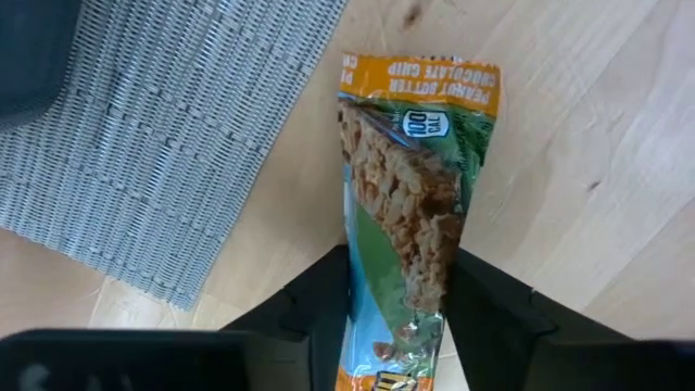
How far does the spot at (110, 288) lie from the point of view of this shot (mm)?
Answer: 109 millimetres
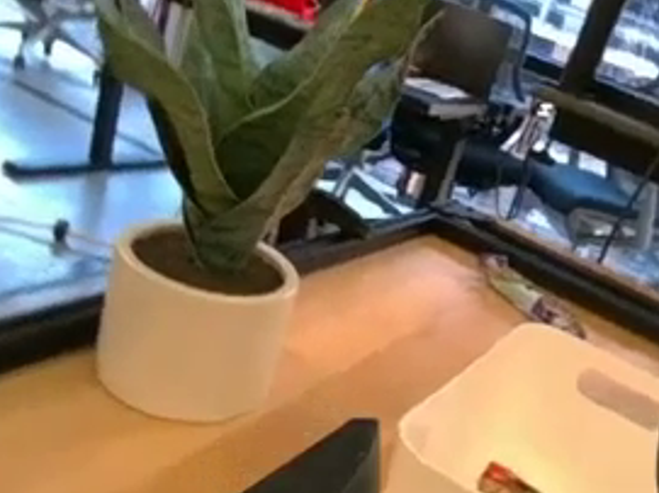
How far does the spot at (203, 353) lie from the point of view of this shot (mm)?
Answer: 395 millimetres
